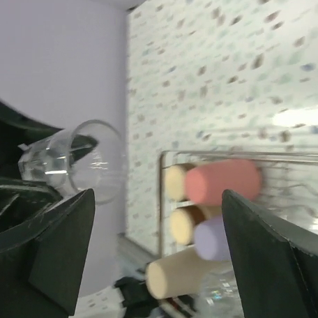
From this vantage point, how far off is the dish rack near [210, 155]?
1: 30.6 centimeters
2: 56.0 centimeters
3: 102.6 centimeters
4: 187.9 centimeters

2

how much farther is the point at [107, 300] compared to the point at [92, 133]
1: 79.7 centimeters
2: 175.1 centimeters
3: 36.3 centimeters

3

Which is farther out, the point at [20, 226] or the point at [259, 144]?
1: the point at [20, 226]
2: the point at [259, 144]

2

depth of the point at [117, 53]
1: 87.6 centimeters
2: 177.4 centimeters

1

